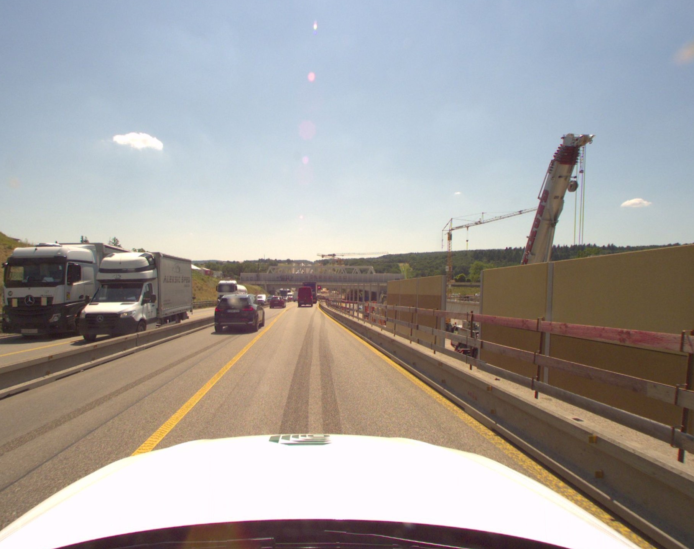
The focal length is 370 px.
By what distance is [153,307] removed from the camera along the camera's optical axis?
1346 centimetres

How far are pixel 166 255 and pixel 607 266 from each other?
1518cm

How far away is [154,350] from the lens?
10035mm

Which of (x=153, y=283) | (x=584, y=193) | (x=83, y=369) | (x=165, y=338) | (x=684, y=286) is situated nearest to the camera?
(x=83, y=369)

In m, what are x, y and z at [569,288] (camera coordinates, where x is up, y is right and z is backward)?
(-0.50, 7.07, -13.35)

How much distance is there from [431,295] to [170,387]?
2183 cm

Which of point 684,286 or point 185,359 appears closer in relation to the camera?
point 185,359

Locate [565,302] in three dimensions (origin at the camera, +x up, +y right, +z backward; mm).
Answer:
(-953, 7044, -13477)

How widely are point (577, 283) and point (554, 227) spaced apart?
11.6 meters

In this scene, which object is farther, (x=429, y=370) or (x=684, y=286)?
(x=684, y=286)

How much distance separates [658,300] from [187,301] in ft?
56.0

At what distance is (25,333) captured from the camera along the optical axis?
494 inches

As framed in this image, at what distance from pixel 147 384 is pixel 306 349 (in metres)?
5.01

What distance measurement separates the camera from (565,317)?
44.0 ft

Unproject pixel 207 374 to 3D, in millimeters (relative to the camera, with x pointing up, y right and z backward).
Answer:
(-1951, -2788, -6922)

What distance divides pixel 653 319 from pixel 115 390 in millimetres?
12301

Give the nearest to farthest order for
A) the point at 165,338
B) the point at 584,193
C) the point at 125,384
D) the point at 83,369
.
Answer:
the point at 125,384 < the point at 83,369 < the point at 165,338 < the point at 584,193

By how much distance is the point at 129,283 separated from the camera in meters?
13.3

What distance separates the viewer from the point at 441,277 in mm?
24400

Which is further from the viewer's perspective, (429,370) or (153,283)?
(153,283)

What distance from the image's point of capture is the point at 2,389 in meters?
4.96

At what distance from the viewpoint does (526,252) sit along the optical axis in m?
25.3

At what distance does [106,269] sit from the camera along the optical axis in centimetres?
1318
